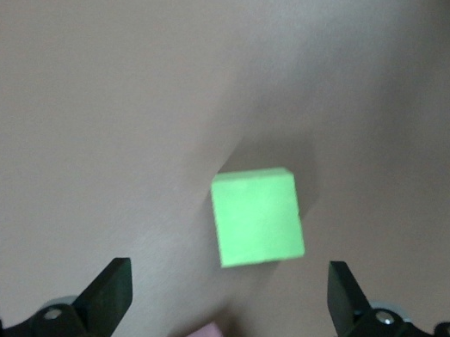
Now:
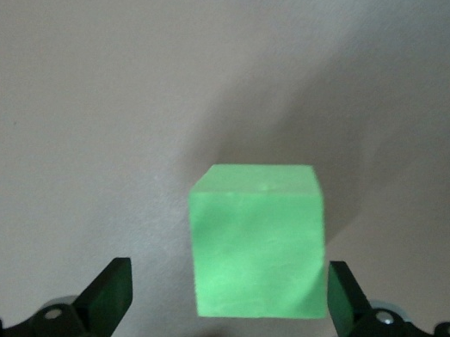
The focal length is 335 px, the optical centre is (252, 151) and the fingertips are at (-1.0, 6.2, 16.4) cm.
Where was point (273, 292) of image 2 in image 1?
[270, 242]
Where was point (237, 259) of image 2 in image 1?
[245, 222]
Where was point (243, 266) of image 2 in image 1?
[250, 226]
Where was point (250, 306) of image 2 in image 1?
[256, 254]
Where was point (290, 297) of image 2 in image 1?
[281, 243]
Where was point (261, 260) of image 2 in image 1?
[261, 220]
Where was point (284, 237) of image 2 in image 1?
[273, 204]
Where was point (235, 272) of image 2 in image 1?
[244, 231]
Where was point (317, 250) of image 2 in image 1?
[295, 210]
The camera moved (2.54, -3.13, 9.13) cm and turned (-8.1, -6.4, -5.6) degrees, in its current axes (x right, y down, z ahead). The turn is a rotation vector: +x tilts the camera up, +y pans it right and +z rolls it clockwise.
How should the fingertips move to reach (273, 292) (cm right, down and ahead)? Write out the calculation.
In image 1: (270, 242)
Lens distortion: small
Corrected for the turn = (270, 242) rotated by (8.1, 6.4, 5.6) degrees = (300, 197)
Disparity in y = 197 - 292 = -95 px
Pixels from centre = 197 - 151 = 46 px
Depth = (focal length × move down - pixels from centre × move ahead) / disparity = (335 × (-3.13) - 46 × 9.13) / (-95) = (-1048.55 - 419.98) / (-95) = -1468.53 / (-95) = 15.5 cm
Right of the camera = (x - centre x) × depth / focal length = (273 - 252) × 15.5 / 335 = 1.0 cm
Down from the camera = (y - centre y) × depth / focal length = (292 - 151) × 15.5 / 335 = 6.5 cm
From the fingertips = (right, down, depth) - fingertips = (1.0, 6.5, 15.5) - (-1.0, 6.2, 16.4) = (2.0, 0.3, -0.9) cm
Would the fingertips close on that exact spot? maybe
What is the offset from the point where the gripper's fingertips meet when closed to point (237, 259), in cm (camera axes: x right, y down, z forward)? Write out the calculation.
In image 1: (245, 222)
Lens distortion: small
Corrected for the turn = (245, 222) rotated by (8.1, 6.4, 5.6) degrees = (278, 175)
Disparity in y = 175 - 259 = -84 px
Pixels from centre = 175 - 151 = 24 px
Depth = (focal length × move down - pixels from centre × move ahead) / disparity = (335 × (-3.13) - 24 × 9.13) / (-84) = (-1048.55 - 219.12) / (-84) = -1267.67 / (-84) = 15.1 cm
Right of the camera = (x - centre x) × depth / focal length = (237 - 252) × 15.1 / 335 = -0.7 cm
Down from the camera = (y - centre y) × depth / focal length = (259 - 151) × 15.1 / 335 = 4.9 cm
From the fingertips = (right, down, depth) - fingertips = (-0.7, 4.9, 15.1) - (-1.0, 6.2, 16.4) = (0.3, -1.3, -1.3) cm
Would the fingertips close on that exact spot? maybe
